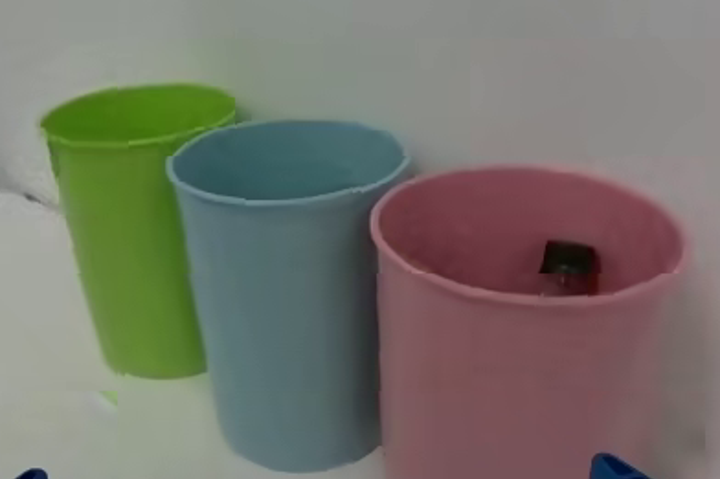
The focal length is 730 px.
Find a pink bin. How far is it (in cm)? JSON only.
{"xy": [493, 417], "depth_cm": 36.4}
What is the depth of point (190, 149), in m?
0.506
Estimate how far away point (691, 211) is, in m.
0.421
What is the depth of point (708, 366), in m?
0.452
